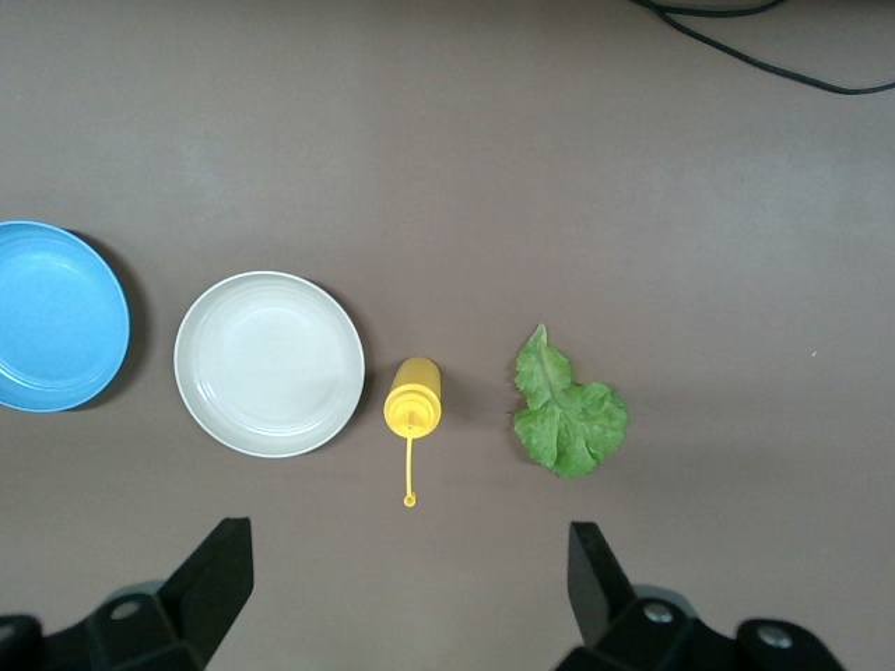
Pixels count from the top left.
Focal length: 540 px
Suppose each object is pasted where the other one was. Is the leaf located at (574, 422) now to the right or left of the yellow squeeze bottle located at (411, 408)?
left

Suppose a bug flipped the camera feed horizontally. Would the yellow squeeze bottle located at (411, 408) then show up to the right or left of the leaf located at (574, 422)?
right

